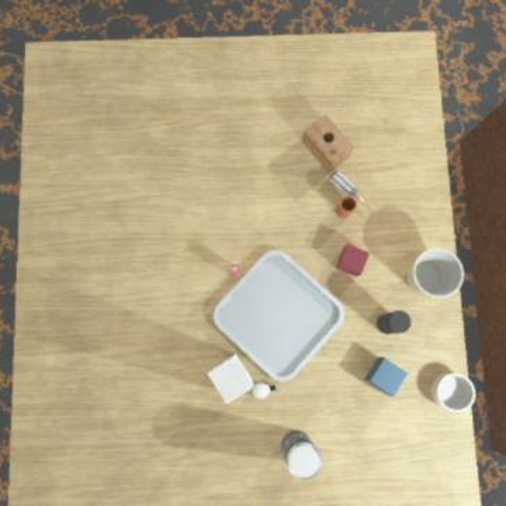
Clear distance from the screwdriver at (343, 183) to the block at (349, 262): 82 millimetres
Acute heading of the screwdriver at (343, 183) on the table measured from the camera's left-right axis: 45°
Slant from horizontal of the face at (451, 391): 0°
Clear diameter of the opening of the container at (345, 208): 26 millimetres
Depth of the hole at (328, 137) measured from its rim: 32 millimetres
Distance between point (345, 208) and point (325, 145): 123 millimetres
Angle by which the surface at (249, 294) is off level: 1°
